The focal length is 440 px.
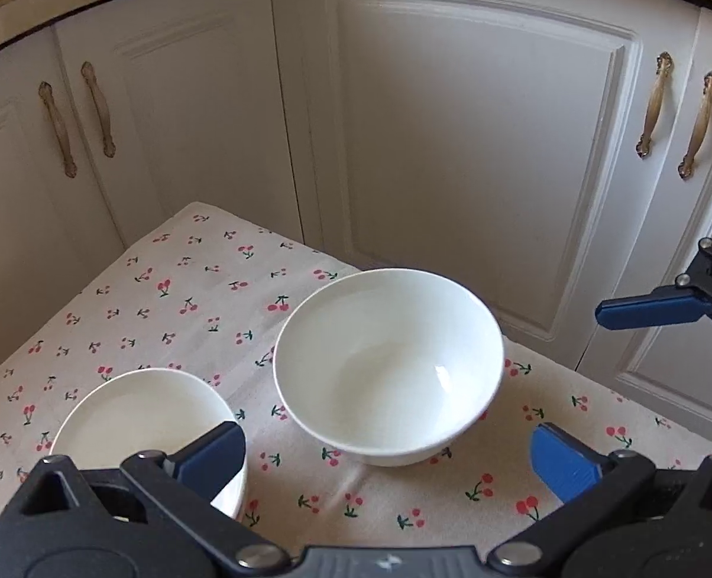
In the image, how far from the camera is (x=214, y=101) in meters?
0.646

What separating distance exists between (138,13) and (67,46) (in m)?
0.111

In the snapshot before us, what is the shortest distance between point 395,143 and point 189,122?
1.091 ft

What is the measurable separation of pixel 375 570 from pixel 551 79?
574mm

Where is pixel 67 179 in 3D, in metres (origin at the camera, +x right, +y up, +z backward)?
(-0.392, 0.155, -0.493)

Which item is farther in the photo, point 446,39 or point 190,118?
point 190,118

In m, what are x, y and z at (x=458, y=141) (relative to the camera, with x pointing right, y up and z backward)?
(0.148, 0.221, -0.619)

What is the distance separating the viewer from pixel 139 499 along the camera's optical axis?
0.081 metres

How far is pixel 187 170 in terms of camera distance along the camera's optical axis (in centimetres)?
66.0

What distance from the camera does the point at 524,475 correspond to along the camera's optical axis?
20.4cm

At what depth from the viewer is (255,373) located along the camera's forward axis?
265 mm

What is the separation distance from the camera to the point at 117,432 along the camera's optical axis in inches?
8.03

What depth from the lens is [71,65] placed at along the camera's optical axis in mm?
419

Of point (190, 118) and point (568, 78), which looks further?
point (190, 118)

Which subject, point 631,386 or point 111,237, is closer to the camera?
point 111,237

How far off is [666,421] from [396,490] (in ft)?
0.566

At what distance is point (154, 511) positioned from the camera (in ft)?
0.244

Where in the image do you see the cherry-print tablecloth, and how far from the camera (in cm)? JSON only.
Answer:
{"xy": [187, 292], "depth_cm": 32.6}
